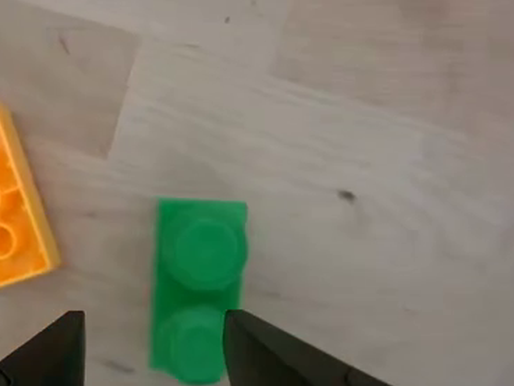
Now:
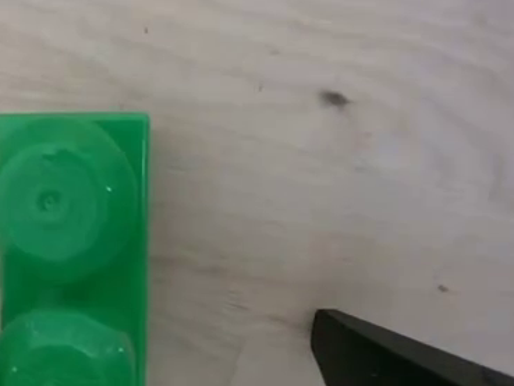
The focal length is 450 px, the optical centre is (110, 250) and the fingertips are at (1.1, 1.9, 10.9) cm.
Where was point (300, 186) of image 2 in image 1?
[326, 245]
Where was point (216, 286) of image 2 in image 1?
[274, 302]
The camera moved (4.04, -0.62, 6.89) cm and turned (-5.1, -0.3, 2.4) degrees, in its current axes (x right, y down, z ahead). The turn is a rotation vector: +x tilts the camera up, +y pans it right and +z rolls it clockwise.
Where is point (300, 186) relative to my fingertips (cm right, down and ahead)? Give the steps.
Match in image 1: (326, 245)
Lens distortion: small, but the shift is too small to rely on once the turn is undone
Depth by eye ≈ 10.5 cm
Right of the camera = (x - centre x) × depth / focal length = (300 - 110) × 10.5 / 450 = 4.4 cm
Down from the camera = (y - centre y) × depth / focal length = (186 - 250) × 10.5 / 450 = -1.5 cm
From the fingertips = (right, down, depth) - fingertips = (4.4, -1.5, 10.5) - (1.1, 1.9, 10.9) = (3.3, -3.4, -0.4) cm
Between the fingers? no
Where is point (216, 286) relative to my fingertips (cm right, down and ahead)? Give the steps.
Match in image 1: (274, 302)
Lens distortion: small
Corrected for the turn = (274, 302) rotated by (5.1, 0.3, -2.4) degrees = (277, 255)
Parallax in x = 277 - 216 = 61 px
Pixels from centre = 277 - 110 = 167 px
Depth = (focal length × move right - pixels from centre × move ahead) / parallax = (450 × 4.04 - 167 × 6.89) / 61 = (1818 - 1150.63) / 61 = 667.37 / 61 = 10.9 cm
Right of the camera = (x - centre x) × depth / focal length = (216 - 110) × 10.9 / 450 = 2.6 cm
Down from the camera = (y - centre y) × depth / focal length = (286 - 250) × 10.9 / 450 = 0.9 cm
From the fingertips = (right, down, depth) - fingertips = (2.6, 0.9, 10.9) - (1.1, 1.9, 10.9) = (1.5, -1.0, 0.0) cm
Between the fingers? yes
